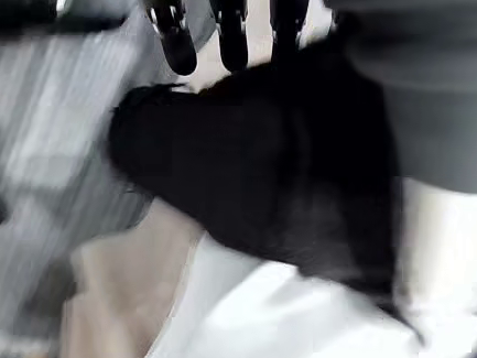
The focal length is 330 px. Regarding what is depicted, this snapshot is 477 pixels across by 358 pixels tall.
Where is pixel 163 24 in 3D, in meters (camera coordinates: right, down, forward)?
(-0.029, -0.061, 0.131)

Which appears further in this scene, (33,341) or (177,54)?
(33,341)

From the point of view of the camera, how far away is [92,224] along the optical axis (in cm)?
68.1

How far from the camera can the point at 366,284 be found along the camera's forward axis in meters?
0.121

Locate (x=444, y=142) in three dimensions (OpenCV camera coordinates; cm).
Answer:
(3.9, -0.7, 6.2)

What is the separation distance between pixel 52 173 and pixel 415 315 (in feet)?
2.165

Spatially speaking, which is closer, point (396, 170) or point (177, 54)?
point (396, 170)

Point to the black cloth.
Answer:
(253,171)

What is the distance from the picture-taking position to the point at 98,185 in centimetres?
65.7

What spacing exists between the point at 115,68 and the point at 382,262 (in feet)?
1.954

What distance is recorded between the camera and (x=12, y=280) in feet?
2.249

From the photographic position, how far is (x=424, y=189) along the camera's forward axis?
0.236ft

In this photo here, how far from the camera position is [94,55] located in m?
0.580

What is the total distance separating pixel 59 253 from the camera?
2.253ft

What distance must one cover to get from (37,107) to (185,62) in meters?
0.537

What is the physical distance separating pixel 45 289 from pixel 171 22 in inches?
29.30

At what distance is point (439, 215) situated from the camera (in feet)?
0.240

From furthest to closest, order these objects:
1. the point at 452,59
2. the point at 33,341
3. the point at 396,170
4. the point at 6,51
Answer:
the point at 33,341
the point at 6,51
the point at 396,170
the point at 452,59
